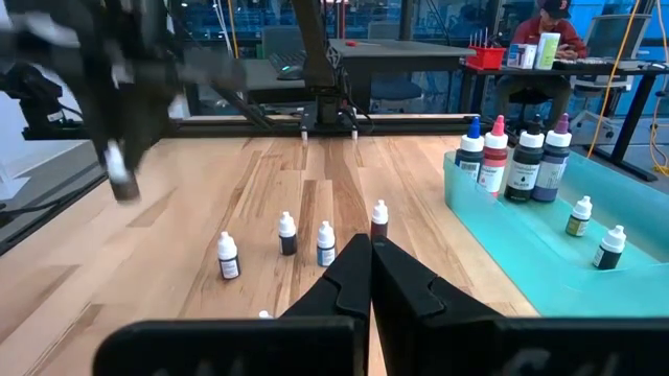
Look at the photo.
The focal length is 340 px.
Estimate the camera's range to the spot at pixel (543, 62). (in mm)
Maybe 2191 mm.
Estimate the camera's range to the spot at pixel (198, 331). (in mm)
Maybe 34 mm.
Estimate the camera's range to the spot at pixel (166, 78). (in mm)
Maybe 253 mm.
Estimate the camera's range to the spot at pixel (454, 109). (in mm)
Maybe 3087 mm.
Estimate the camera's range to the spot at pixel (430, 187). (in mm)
Maybe 515 mm.
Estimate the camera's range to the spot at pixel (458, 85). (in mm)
Maybe 3032 mm.
